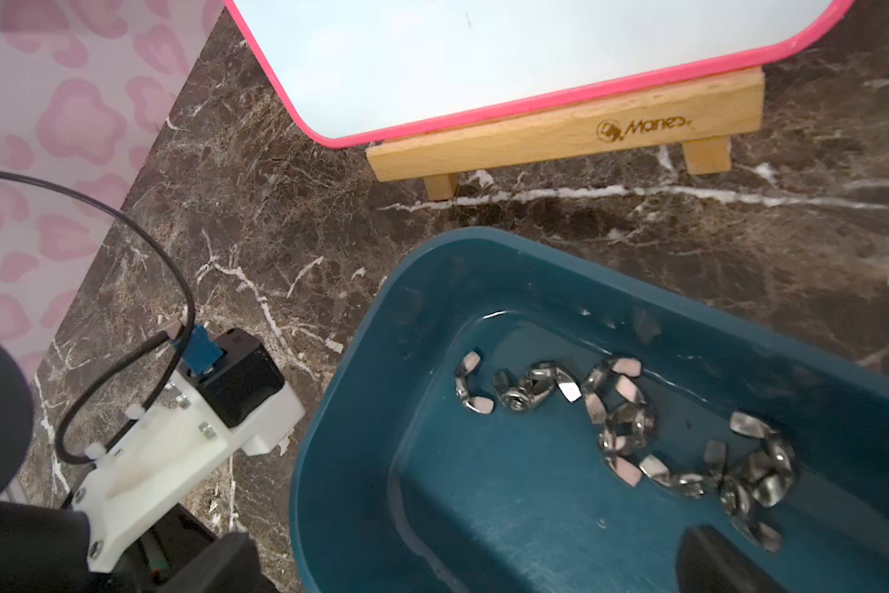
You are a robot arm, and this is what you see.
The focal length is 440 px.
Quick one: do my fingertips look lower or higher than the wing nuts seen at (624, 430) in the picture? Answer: lower
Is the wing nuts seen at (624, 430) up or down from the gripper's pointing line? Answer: down
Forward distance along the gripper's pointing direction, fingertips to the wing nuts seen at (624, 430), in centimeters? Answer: 9.3 cm
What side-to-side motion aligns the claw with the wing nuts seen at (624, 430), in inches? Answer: right: 2.9 in
